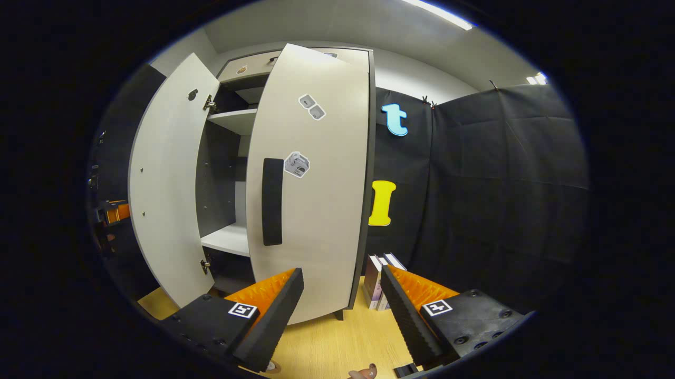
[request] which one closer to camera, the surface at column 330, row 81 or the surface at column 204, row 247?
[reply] The surface at column 330, row 81
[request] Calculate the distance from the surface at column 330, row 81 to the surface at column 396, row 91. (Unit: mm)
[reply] Approximately 1108 millimeters
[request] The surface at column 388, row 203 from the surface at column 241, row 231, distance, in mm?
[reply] Approximately 902 millimeters
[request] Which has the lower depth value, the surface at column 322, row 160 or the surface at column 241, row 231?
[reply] The surface at column 322, row 160
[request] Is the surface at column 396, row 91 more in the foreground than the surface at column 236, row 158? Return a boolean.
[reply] False
